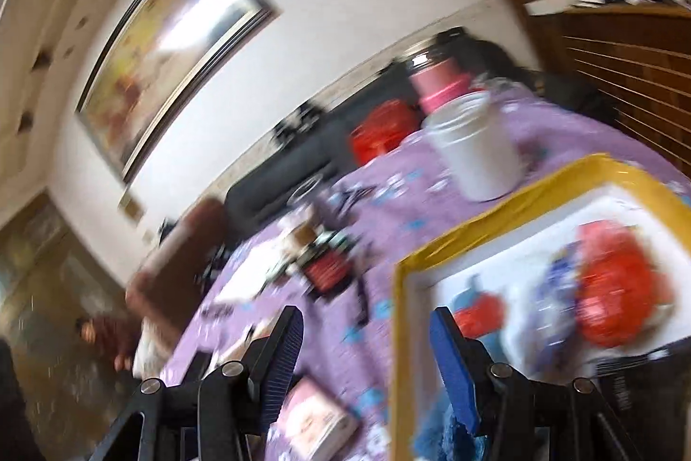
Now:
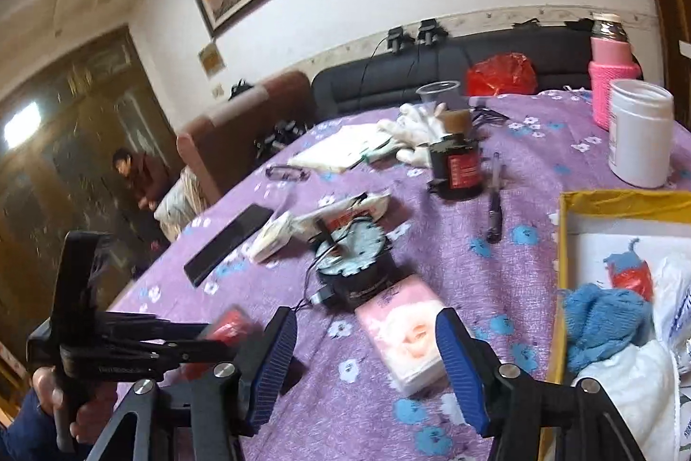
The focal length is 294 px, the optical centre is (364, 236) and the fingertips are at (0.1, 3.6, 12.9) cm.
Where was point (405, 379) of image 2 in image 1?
[307, 458]
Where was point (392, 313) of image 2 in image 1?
[291, 414]
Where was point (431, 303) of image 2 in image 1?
[314, 397]
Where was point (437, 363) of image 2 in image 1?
[328, 437]
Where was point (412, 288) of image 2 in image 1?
[302, 389]
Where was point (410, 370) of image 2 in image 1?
[308, 451]
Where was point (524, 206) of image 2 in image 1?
[385, 279]
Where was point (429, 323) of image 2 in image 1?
[314, 414]
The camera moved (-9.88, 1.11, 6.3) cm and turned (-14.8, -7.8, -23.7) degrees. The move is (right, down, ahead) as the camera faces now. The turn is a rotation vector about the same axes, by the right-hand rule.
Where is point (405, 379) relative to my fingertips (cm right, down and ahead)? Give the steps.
Same point in image 1: (307, 458)
Lens distortion: too large to triangulate
Depth ≈ 16.0 cm
Right of the camera ≈ 2.5 cm
Down from the camera ≈ 8.6 cm
From the fingertips = (right, down, depth) - fingertips = (2.5, 8.6, 16.0) - (0.1, 3.6, 12.9) = (2.4, 5.0, 3.1) cm
Would the fingertips close on that exact spot? no
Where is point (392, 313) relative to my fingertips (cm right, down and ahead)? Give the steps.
Same point in image 1: (291, 414)
Lens distortion: too large to triangulate
Depth ≈ 19.9 cm
Right of the camera ≈ 2.0 cm
Down from the camera ≈ 5.4 cm
From the fingertips = (right, down, depth) - fingertips = (2.0, 5.4, 19.9) - (0.1, 3.6, 12.9) = (1.9, 1.8, 7.0) cm
Would the fingertips close on that exact spot? no
